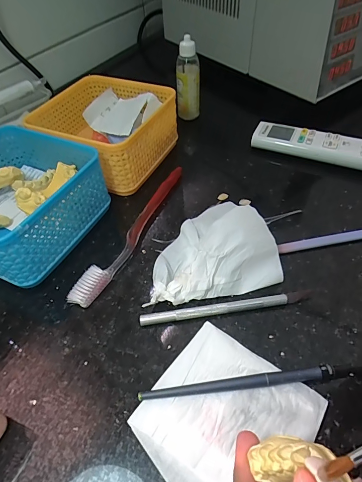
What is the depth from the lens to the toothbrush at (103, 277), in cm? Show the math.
Edge pixels: (181, 170), (68, 303)
True span across the view ~ 16.7 cm
Span in the image = sqrt((181 - 68)**2 + (303 - 170)**2) = 175 px
Focal length ~ 320 px
Depth = focal length * true span / span in the image = 320 * 16.7 / 175 = 30.5 cm
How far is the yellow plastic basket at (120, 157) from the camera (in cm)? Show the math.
Edge pixels: (46, 101), (147, 180)
True span across the view ~ 14.9 cm
Span in the image = sqrt((147 - 46)**2 + (180 - 101)**2) = 128 px
Depth = focal length * true span / span in the image = 320 * 14.9 / 128 = 37.2 cm
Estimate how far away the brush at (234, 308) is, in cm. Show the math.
Edge pixels: (139, 321), (308, 295)
True span across the view ~ 13.4 cm
Span in the image = sqrt((308 - 139)**2 + (321 - 295)**2) = 171 px
Depth = focal length * true span / span in the image = 320 * 13.4 / 171 = 25.1 cm
